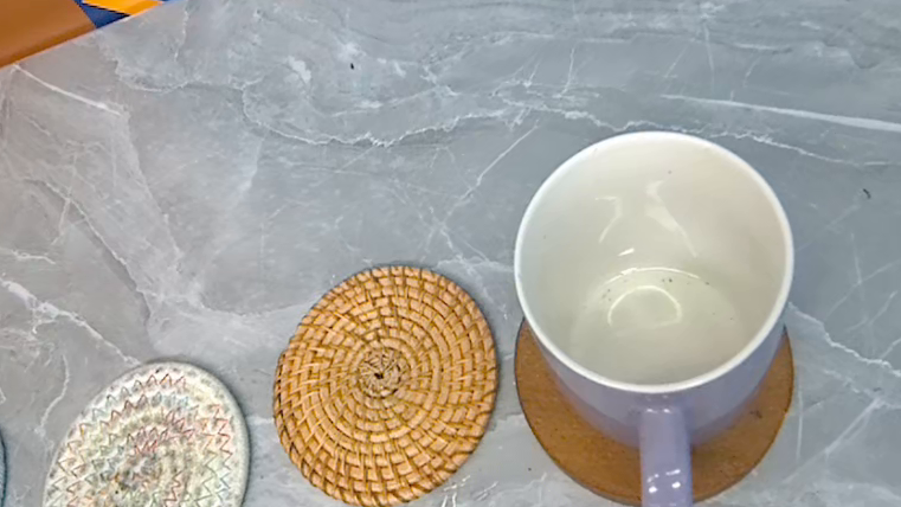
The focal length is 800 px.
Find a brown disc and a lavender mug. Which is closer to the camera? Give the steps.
Brown disc: pixel (387, 374), depth ≈ 36.7 cm
Lavender mug: pixel (655, 237), depth ≈ 30.9 cm
Comparison: 30.9 < 36.7
Answer: lavender mug
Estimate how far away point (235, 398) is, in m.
0.383
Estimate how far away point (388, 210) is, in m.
0.414
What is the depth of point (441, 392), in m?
0.356
